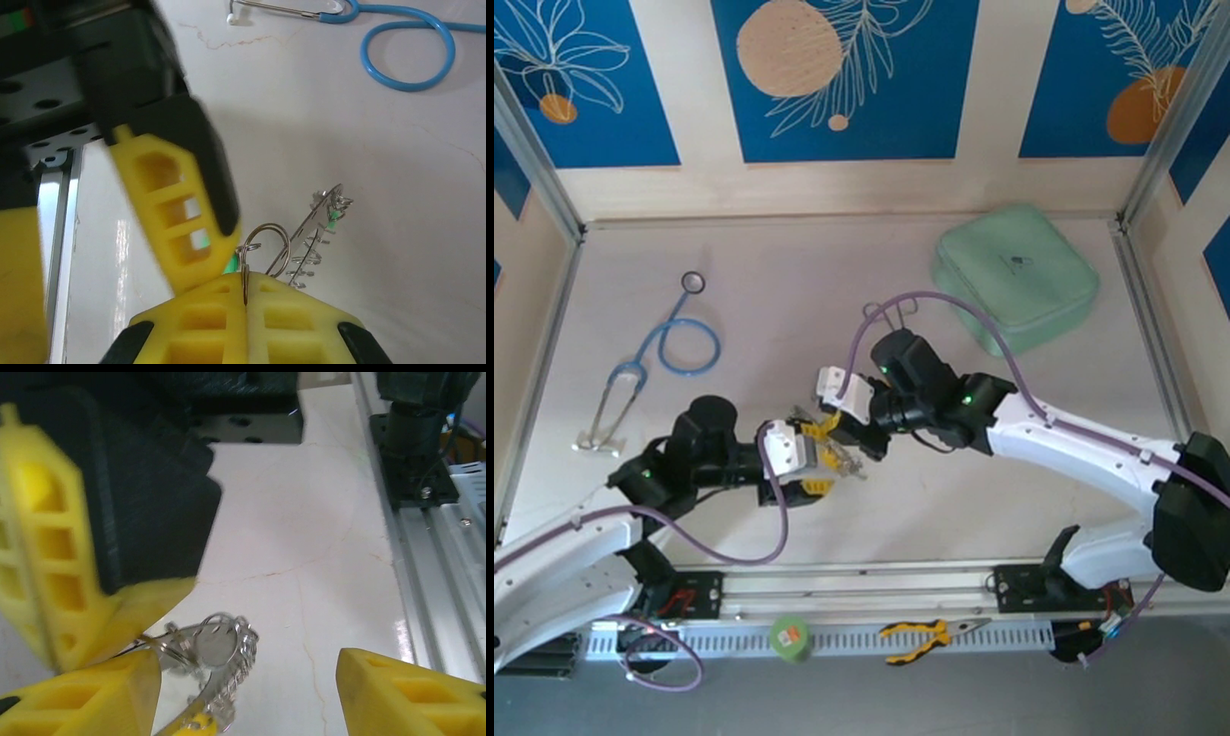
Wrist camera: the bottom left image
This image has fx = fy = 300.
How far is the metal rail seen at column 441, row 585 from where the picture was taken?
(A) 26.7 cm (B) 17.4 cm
(A)
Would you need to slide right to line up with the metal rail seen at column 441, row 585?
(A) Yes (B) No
(A)
